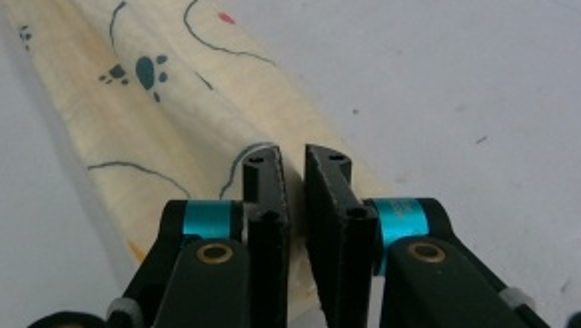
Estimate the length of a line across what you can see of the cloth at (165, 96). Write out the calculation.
Real size: about 8.1 cm
Endpoints: (86, 165), (242, 31)
Apparent size = sqrt((242 - 86)^2 + (165 - 31)^2) = 206 px
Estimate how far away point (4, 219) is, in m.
0.16
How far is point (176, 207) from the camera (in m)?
0.08
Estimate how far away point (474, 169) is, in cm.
14.4
